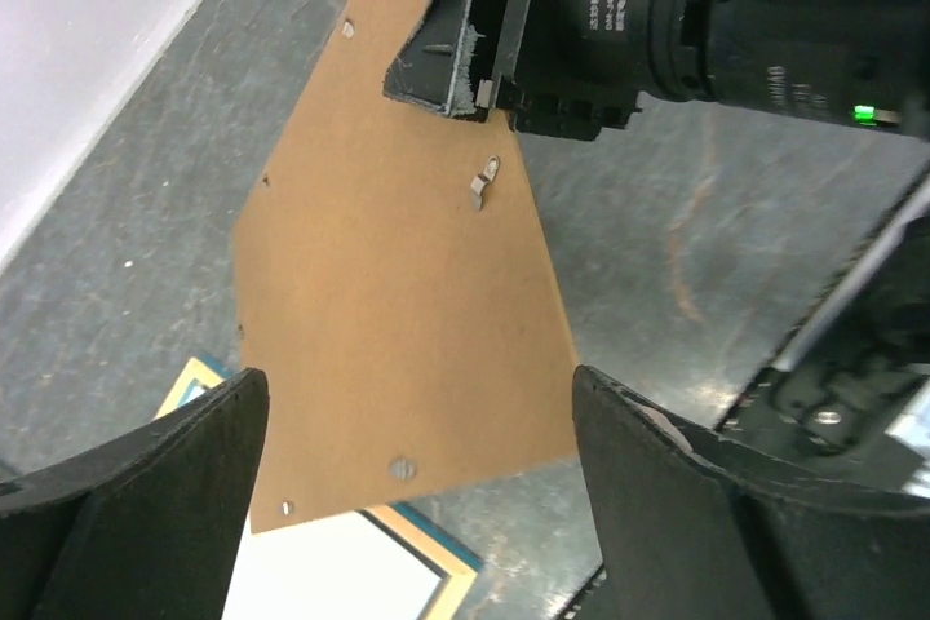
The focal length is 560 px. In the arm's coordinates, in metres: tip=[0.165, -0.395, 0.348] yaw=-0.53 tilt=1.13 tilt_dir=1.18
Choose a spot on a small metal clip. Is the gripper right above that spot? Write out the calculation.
Small metal clip: pixel (486, 177)
Where the gripper would land: (474, 399)
Offset right in the picture ≈ 0.011 m
Offset up in the picture ≈ 0.086 m
Picture right, in the arm's axes = (cos(yaw), sin(yaw)) = (cos(-0.53), sin(-0.53)) = (0.863, -0.506)
Picture up, in the arm's axes = (-sin(yaw), cos(yaw)) = (0.506, 0.863)
Move = offset right × picture right + offset up × picture up = 0.011 × (0.863, -0.506) + 0.086 × (0.506, 0.863) = (0.053, 0.069) m
Goal = tip + move = (0.165, -0.395) + (0.053, 0.069) = (0.218, -0.326) m
Length of the move = √(0.053² + 0.069²) = 0.087 m
Lined up (within 0.02 m)? 0.087 ≥ 0.02, so no
